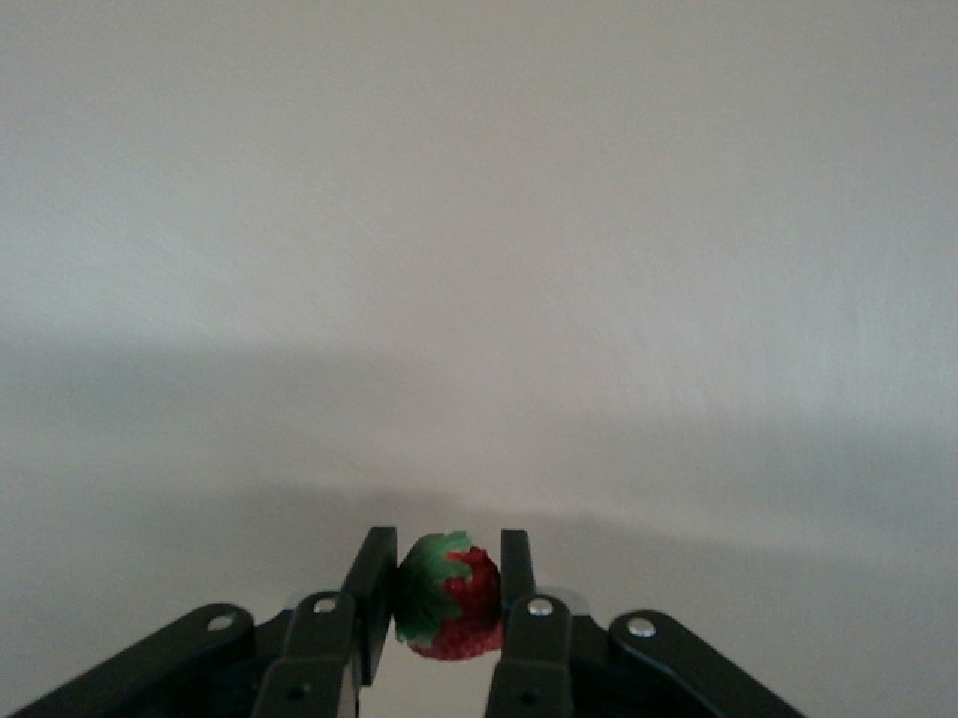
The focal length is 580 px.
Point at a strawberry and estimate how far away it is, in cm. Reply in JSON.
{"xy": [446, 605], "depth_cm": 14.1}
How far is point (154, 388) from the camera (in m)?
0.216
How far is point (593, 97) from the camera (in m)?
0.214
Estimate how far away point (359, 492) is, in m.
0.215
